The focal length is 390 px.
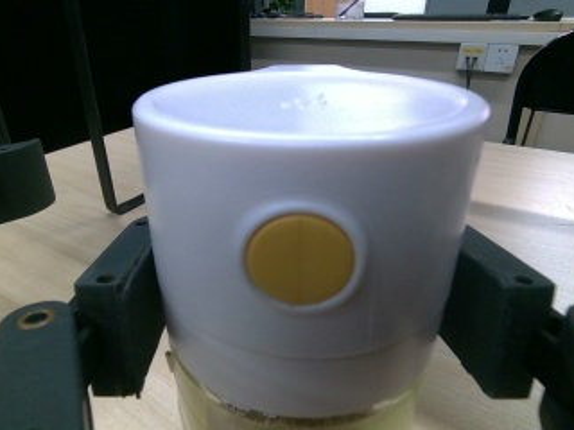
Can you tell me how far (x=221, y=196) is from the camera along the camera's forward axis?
55 mm

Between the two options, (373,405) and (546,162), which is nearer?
(373,405)

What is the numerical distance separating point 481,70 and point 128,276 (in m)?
1.51

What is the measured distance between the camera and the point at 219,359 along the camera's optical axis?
6.9 centimetres

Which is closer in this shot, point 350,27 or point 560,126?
point 560,126

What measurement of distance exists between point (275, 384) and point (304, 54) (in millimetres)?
1672

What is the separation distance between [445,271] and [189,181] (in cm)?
4.7

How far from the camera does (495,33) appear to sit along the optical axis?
4.185 ft

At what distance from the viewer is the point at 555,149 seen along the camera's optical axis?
50.33 inches

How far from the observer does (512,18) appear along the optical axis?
1.39 m

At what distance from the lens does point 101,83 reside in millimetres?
1321

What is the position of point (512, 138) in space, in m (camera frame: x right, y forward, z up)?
(0.504, 0.906, 0.172)

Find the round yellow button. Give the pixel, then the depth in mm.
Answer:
(300, 260), 57 mm

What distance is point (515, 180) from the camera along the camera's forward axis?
0.38 m

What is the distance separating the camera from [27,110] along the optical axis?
1.14 meters

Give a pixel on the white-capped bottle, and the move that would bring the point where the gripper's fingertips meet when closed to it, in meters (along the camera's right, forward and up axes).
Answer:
(304,223), offset (0.001, -0.059, 0.005)

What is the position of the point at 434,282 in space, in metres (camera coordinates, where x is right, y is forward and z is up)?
(0.025, 0.068, -0.012)

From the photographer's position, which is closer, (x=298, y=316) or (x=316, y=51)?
(x=298, y=316)

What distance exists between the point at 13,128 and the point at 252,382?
1.36 m
